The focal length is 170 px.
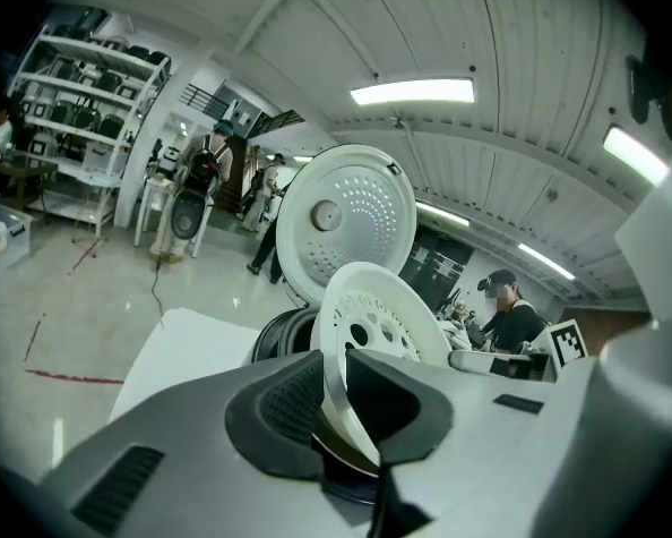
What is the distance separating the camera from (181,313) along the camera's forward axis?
33.6cm

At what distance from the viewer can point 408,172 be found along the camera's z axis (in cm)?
300.7

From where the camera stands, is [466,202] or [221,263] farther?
[466,202]

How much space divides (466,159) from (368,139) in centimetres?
168.6

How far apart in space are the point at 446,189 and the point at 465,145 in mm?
1616

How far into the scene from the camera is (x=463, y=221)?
2.80 metres

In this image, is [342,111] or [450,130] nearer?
[450,130]

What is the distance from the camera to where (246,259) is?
260.2 cm

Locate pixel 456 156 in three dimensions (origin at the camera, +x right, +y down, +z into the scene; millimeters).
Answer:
(1765, -1630, 1929)

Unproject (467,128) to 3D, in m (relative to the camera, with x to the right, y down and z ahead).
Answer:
(1.504, -1.587, 1.317)

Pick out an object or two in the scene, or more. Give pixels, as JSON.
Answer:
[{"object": "steamer tray", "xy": [382, 317]}]

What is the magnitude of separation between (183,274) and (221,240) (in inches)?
49.28

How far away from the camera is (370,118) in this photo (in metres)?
2.06

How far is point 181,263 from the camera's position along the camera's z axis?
1.59m

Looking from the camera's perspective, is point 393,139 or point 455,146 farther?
point 393,139

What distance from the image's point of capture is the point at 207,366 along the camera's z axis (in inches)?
10.70

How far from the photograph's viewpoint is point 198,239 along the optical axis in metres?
1.79

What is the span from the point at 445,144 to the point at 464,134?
1.752ft
